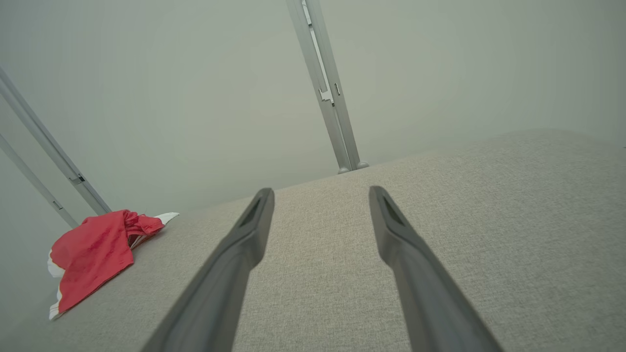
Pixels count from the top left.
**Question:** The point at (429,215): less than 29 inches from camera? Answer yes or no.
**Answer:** Yes

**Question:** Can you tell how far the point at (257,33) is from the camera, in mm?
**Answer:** Approximately 647 millimetres

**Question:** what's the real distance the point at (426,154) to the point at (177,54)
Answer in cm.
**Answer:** Approximately 72.0 centimetres

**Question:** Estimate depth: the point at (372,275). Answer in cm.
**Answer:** Approximately 25.8 centimetres

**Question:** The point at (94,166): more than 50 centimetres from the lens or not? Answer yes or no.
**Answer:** Yes

